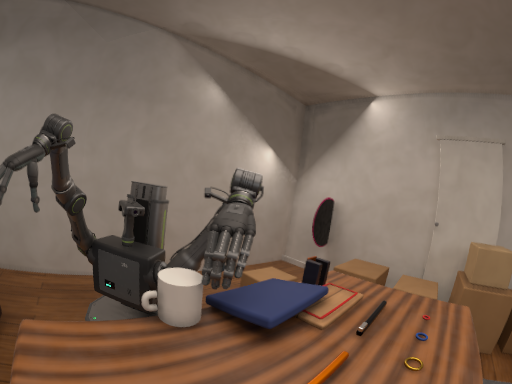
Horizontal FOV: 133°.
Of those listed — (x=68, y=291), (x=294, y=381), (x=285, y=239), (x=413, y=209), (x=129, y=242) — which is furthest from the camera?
(x=285, y=239)

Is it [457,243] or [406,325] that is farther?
[457,243]

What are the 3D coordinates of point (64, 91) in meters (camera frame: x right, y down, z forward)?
(-1.741, -0.914, 1.326)

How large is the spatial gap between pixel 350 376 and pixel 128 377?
33.1cm

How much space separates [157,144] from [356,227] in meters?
2.667

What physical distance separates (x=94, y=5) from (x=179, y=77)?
4.456ft

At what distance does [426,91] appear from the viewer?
2.093 metres

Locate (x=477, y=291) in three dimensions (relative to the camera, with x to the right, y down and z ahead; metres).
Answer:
(1.745, 0.784, 0.980)

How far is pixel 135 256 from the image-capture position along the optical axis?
85.6cm

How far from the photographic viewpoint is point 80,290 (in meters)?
1.339

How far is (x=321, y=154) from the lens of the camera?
3.336 metres

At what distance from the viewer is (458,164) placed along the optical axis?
1.762 m

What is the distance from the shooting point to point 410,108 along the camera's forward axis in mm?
2313

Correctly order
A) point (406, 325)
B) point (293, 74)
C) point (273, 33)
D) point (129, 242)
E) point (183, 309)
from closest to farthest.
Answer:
point (183, 309) < point (406, 325) < point (129, 242) < point (273, 33) < point (293, 74)

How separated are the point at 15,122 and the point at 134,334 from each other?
221.2 centimetres

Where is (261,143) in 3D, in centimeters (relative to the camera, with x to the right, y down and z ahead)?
(7.6, -67.4, 302.5)

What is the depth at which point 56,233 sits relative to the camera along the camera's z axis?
141.8cm

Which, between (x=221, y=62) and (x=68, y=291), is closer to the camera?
(x=68, y=291)

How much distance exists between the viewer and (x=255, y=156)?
2975 millimetres

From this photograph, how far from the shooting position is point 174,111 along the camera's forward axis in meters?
2.137

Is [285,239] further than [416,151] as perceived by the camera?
Yes

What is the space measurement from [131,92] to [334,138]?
9.214ft

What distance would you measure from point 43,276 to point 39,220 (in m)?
0.521
